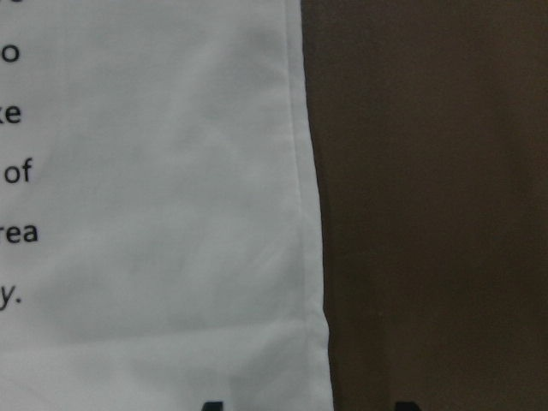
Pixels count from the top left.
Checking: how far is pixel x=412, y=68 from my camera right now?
I'd estimate 151 millimeters.
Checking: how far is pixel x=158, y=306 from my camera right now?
I'd estimate 147 millimeters.
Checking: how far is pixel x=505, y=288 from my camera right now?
I'd estimate 154 millimeters.
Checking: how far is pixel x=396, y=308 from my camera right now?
I'd estimate 152 millimeters.
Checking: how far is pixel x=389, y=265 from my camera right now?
I'd estimate 152 millimeters.
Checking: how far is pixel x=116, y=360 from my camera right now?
I'd estimate 147 millimeters.
